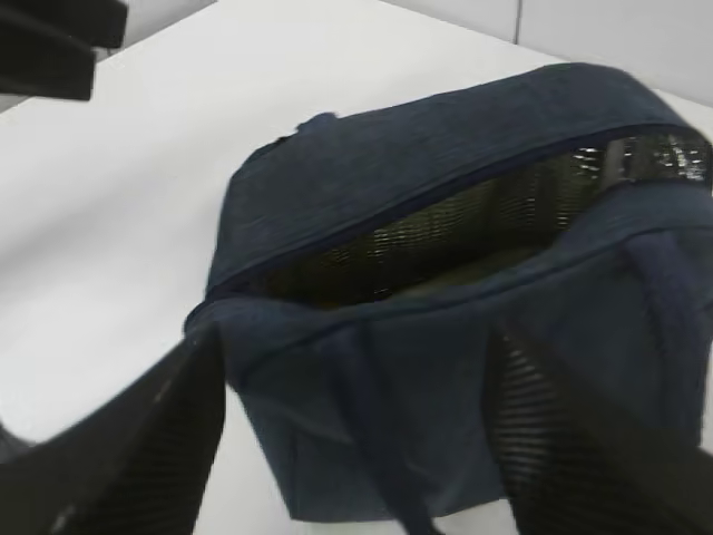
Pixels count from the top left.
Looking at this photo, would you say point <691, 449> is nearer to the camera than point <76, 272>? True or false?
true
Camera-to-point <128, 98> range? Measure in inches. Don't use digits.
twenty-six inches
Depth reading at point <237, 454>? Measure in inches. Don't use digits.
fourteen inches
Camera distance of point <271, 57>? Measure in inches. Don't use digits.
twenty-seven inches
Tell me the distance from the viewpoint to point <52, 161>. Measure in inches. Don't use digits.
twenty-three inches
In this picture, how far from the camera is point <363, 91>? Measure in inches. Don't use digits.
twenty-four inches
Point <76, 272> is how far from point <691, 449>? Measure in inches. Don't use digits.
twenty inches
